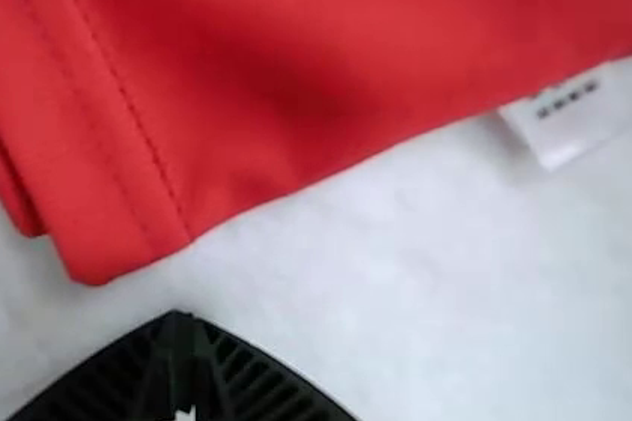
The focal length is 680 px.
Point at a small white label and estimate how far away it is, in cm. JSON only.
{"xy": [575, 115], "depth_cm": 11.0}
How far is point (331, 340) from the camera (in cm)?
12.4
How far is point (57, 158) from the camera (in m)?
0.111
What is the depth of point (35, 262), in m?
0.120
